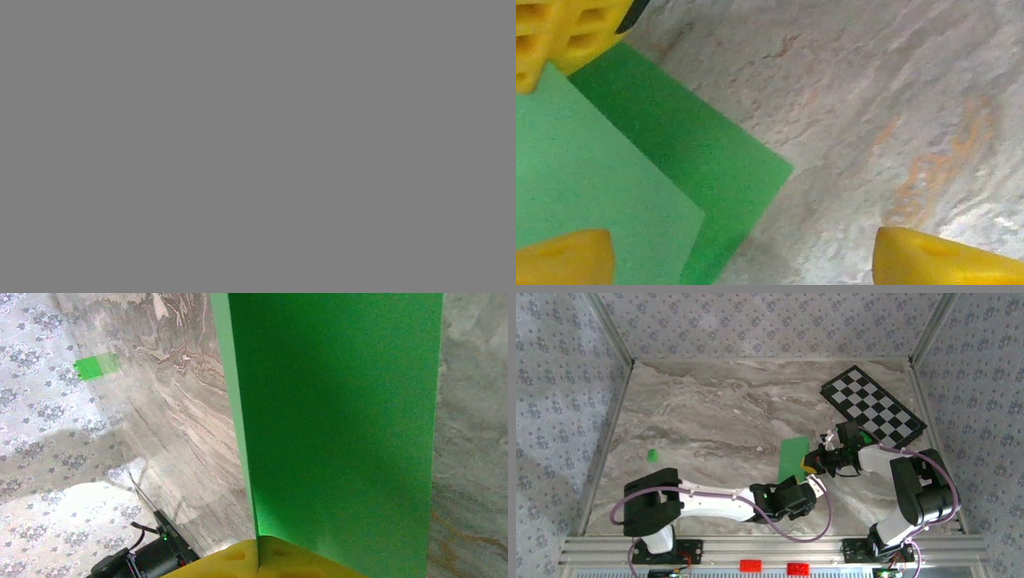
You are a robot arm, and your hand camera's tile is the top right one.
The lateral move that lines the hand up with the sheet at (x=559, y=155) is 2.1 inches left.
